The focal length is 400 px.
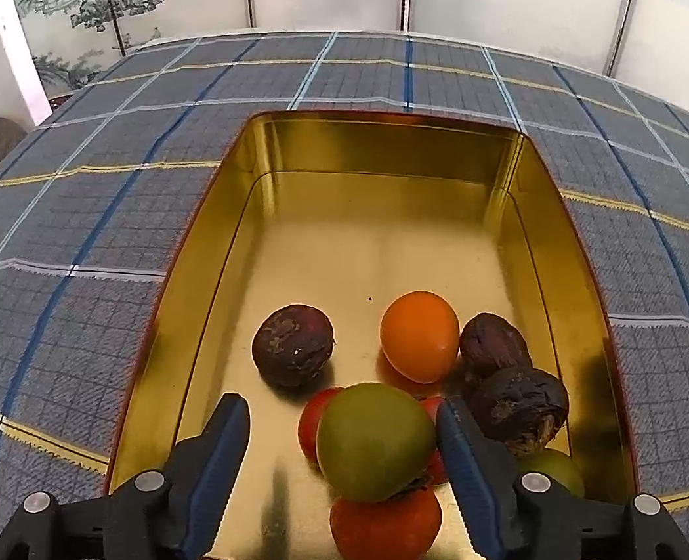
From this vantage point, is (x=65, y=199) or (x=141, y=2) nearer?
(x=65, y=199)

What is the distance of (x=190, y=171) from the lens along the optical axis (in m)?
0.28

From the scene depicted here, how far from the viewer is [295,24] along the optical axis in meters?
0.91

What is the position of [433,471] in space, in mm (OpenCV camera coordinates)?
(32, 68, 130)

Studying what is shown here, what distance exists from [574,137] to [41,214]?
0.47 m

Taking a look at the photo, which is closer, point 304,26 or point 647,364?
point 647,364

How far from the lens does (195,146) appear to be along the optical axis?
0.30m

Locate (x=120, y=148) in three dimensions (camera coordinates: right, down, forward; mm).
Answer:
(-201, -121, 310)

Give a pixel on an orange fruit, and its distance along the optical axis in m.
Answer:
[418,337], 0.158 m

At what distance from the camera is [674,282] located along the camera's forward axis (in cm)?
21.1

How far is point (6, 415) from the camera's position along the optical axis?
0.15 m

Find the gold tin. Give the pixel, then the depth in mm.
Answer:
[384,142], 244 mm

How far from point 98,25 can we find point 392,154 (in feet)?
4.53

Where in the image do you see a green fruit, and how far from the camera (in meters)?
(375, 442), 0.101 meters

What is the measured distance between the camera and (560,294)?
0.588 feet

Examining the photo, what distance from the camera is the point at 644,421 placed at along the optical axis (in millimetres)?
156

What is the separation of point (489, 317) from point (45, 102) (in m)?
1.84

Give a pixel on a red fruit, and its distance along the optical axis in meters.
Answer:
(386, 529), 0.110 meters

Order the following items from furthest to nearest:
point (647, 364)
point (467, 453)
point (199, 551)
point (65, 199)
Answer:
point (65, 199)
point (647, 364)
point (467, 453)
point (199, 551)

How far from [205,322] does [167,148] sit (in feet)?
0.61

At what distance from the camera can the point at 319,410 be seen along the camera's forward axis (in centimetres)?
14.0
